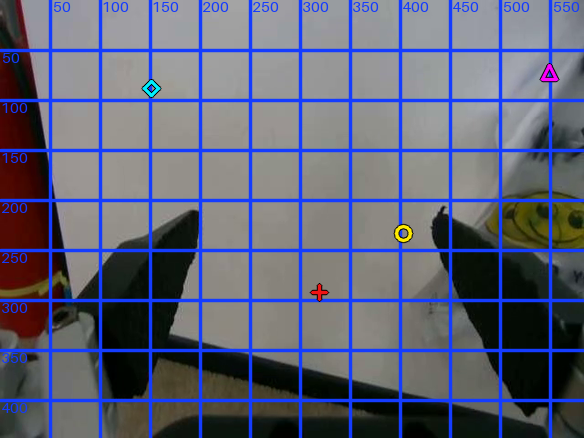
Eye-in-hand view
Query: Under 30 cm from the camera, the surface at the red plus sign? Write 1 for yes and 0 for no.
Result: 0
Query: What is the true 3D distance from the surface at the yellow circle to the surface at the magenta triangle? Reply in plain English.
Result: Measured point to point, the surface at the yellow circle and the surface at the magenta triangle are 23.0 cm apart.
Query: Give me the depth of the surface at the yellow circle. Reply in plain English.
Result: In this image, the depth of the surface at the yellow circle is roughly 47.7 cm.
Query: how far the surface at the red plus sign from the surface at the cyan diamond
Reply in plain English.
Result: A string stretched from the surface at the red plus sign to the surface at the cyan diamond would measure 37.2 cm.
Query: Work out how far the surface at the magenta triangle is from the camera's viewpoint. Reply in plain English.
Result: The camera is separated from the surface at the magenta triangle by 35.1 cm.
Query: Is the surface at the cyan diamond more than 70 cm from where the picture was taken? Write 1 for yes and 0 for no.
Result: 0
